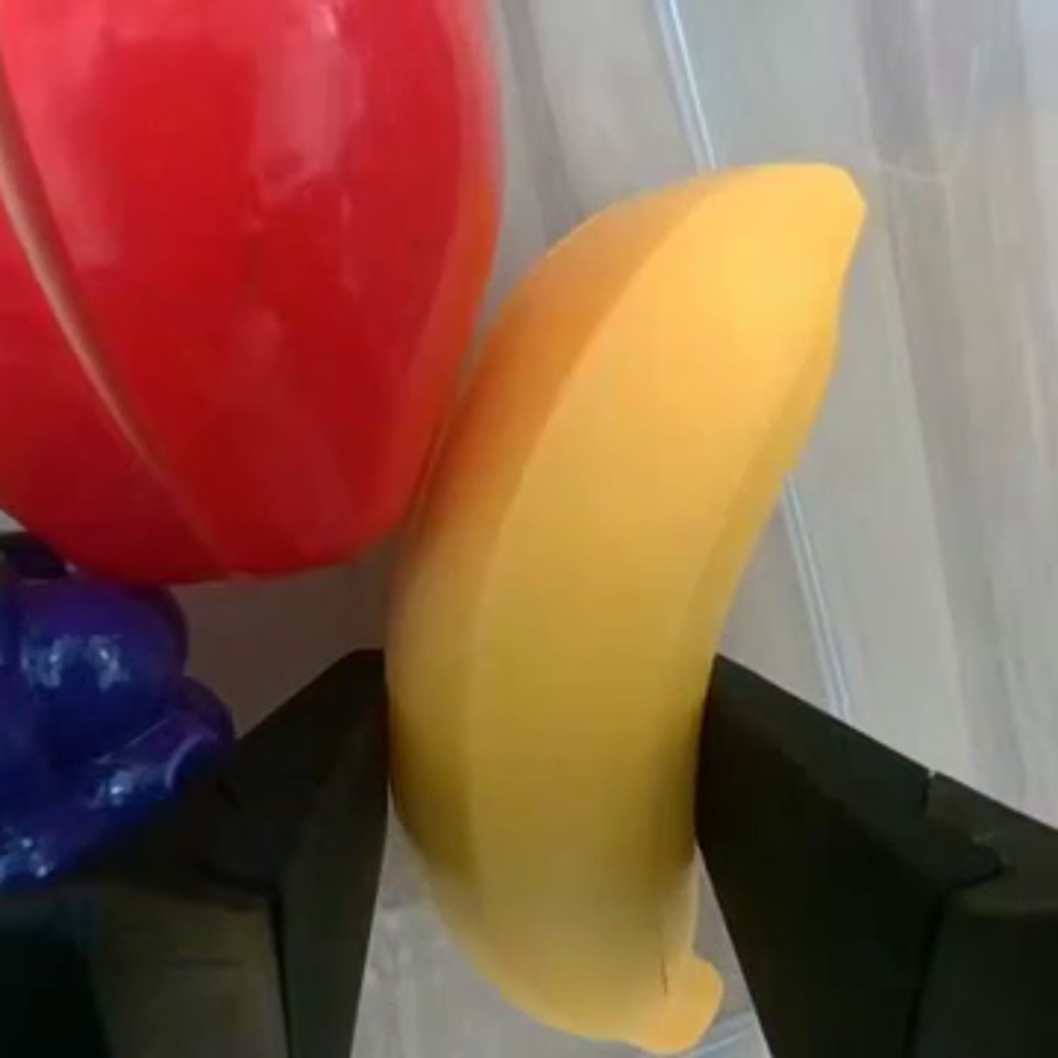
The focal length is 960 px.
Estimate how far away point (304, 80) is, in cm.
6.3
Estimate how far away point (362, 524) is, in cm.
8.4
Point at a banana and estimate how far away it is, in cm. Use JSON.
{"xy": [615, 559], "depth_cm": 8.7}
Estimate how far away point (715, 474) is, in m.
0.088
